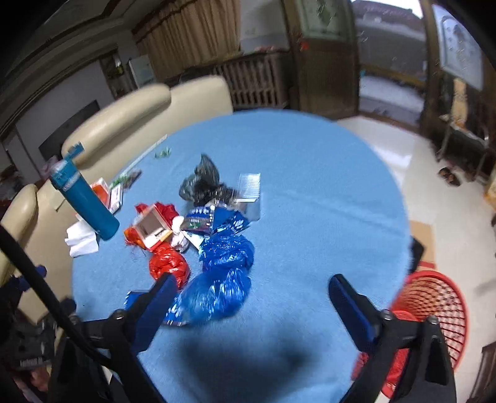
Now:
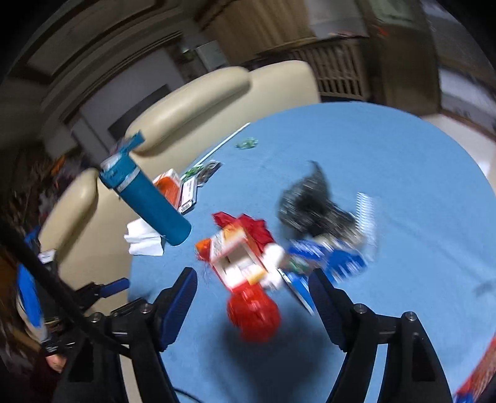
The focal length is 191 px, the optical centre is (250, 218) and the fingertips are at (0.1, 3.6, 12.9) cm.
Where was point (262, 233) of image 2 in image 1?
[171, 212]
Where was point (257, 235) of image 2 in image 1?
[168, 214]
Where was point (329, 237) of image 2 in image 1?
[216, 204]
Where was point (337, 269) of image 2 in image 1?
[221, 222]
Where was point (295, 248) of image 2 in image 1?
[191, 212]
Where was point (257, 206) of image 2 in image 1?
[168, 198]
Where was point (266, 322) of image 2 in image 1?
[177, 269]
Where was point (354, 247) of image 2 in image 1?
[234, 207]
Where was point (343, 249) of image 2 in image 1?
[224, 208]
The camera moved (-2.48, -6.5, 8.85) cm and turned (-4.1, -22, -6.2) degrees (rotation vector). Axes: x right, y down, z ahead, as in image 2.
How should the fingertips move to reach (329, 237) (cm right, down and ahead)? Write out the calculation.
In image 1: (216, 204)
Lens distortion: small
With the camera's turn undone = (216, 204) rotated by (4.1, 22, 6.2) degrees = (293, 190)
Shift in y = 190 − 237 = -47 px
Pixels from centre = 190 − 218 = -28 px
Depth = (focal length × move down − pixels from centre × move ahead) ÷ shift = (191 × (-6.5) − (-28) × 8.85) ÷ (-47) = (-1241.5 − (-247.8)) ÷ (-47) = -993.7 ÷ (-47) = 21.1 cm
Right of the camera ≈ 9.3 cm
Down from the camera ≈ 2.3 cm
Offset = (right, down, depth) − fingertips = (9.3, 2.3, 21.1) − (0.1, 3.6, 12.9) = (9.2, -1.3, 8.2) cm
Between the fingers? no
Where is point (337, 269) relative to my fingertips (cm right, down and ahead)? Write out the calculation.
In image 1: (221, 222)
Lens distortion: too large to triangulate
Depth ≈ 19.6 cm
Right of the camera ≈ 9.9 cm
Down from the camera ≈ 5.8 cm
Offset = (right, down, depth) − fingertips = (9.9, 5.8, 19.6) − (0.1, 3.6, 12.9) = (9.8, 2.2, 6.7) cm
Between the fingers? no
